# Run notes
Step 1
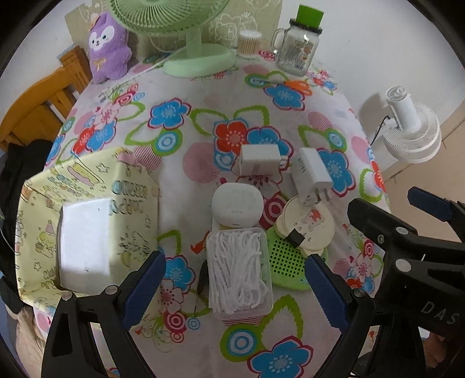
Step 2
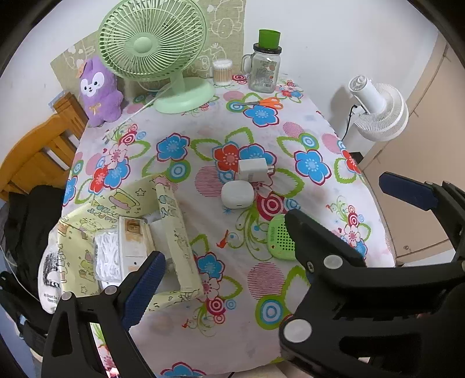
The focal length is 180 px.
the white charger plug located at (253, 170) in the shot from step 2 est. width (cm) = 5
